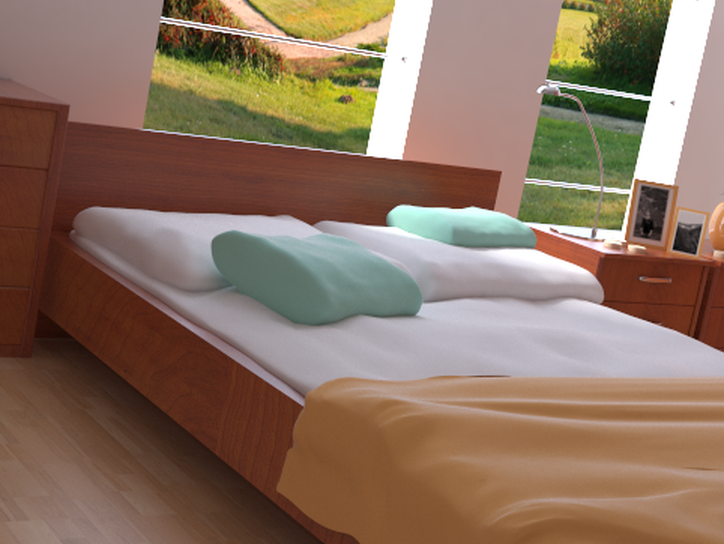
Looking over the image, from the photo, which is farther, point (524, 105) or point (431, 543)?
point (524, 105)

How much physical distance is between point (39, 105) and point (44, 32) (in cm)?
46

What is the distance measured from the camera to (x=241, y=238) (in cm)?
280

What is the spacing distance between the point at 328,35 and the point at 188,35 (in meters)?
0.69

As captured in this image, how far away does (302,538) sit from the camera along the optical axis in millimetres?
2440

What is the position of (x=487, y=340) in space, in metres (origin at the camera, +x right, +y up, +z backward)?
(0.26, -0.14, -2.87)

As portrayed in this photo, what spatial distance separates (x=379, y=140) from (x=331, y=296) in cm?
161

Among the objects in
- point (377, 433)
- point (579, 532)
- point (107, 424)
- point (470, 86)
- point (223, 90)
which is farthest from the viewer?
point (223, 90)

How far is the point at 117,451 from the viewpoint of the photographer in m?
2.68

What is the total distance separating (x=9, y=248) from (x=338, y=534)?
1289 mm

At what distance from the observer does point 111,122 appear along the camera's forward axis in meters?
3.57

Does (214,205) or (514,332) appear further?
(214,205)

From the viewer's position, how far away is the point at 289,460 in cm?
229

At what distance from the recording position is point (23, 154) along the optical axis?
3.03 metres

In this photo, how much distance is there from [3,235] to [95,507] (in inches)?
36.0

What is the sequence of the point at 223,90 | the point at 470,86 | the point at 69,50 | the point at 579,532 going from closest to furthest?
the point at 579,532 < the point at 69,50 < the point at 470,86 < the point at 223,90

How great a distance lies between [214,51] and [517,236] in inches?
107

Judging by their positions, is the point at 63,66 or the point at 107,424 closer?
the point at 107,424

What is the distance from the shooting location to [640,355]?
3.14 meters

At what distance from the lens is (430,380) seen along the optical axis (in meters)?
2.42

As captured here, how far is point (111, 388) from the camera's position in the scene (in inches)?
121

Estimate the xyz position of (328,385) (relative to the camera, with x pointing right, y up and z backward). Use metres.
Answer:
(-0.06, -0.19, -2.27)

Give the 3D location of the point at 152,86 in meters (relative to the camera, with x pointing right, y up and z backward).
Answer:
(-0.94, 0.83, -5.87)
